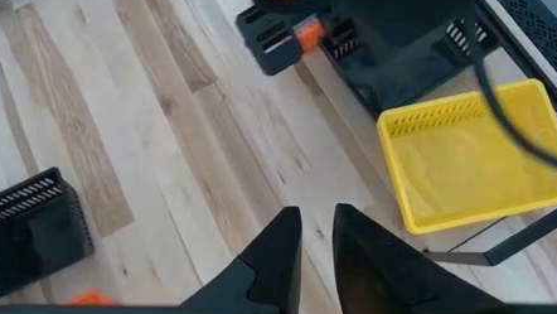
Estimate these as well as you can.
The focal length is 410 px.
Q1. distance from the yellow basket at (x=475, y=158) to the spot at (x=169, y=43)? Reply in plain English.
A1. I get 0.409 m.

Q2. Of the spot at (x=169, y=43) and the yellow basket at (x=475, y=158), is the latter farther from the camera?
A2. No

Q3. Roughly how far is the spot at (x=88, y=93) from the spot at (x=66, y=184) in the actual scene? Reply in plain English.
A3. Somewhere around 0.133 m.

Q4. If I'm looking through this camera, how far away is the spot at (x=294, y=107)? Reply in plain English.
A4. The depth is 0.512 m.

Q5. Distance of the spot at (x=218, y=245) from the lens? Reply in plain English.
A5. The spot at (x=218, y=245) sits about 0.479 m away.

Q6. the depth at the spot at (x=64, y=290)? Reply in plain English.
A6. About 0.483 m.

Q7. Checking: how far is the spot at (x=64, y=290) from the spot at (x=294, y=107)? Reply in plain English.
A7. Straight line: 0.353 m.

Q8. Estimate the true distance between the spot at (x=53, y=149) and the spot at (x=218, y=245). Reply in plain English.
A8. It comes to 0.258 m.

